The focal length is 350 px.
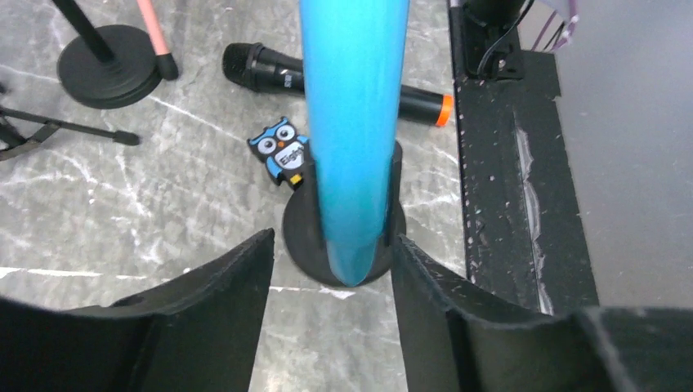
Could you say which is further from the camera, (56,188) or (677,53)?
(677,53)

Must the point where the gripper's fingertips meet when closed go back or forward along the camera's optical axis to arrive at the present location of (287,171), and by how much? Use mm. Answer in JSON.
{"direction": "forward", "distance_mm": 189}

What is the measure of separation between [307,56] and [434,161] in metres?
0.282

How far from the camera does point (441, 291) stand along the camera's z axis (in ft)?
0.279

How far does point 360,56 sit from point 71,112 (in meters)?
0.406

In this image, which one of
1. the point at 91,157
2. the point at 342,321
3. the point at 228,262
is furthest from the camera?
the point at 91,157

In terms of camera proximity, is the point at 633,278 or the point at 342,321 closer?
the point at 342,321

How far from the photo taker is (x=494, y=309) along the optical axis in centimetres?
7.3

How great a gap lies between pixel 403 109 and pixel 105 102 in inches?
12.39

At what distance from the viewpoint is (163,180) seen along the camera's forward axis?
349 millimetres

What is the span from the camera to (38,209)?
331 millimetres

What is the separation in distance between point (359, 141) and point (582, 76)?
43.1cm

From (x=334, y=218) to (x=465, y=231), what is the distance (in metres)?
0.234

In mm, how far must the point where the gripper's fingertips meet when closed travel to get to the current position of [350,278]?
32

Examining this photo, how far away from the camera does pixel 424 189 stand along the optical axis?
0.358m

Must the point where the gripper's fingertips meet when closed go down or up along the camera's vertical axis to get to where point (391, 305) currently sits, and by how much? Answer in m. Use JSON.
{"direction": "down", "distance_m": 0.078}

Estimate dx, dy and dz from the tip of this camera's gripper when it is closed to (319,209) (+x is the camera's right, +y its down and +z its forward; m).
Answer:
(-0.005, -0.013, 0.000)

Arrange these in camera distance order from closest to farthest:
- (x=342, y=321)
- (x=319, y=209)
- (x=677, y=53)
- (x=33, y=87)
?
(x=319, y=209) → (x=342, y=321) → (x=33, y=87) → (x=677, y=53)

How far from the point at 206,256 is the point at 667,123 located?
52.2cm

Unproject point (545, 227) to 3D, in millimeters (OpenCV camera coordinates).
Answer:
(196, 29, 344)

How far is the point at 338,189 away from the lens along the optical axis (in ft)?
0.440

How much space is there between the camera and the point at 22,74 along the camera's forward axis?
388 millimetres

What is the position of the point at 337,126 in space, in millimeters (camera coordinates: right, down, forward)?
(-3, -24, 117)

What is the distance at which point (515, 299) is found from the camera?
1.046 ft

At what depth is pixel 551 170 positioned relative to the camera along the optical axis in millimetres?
369

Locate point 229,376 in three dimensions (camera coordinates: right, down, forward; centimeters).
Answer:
(-3.2, 4.9, 9.6)
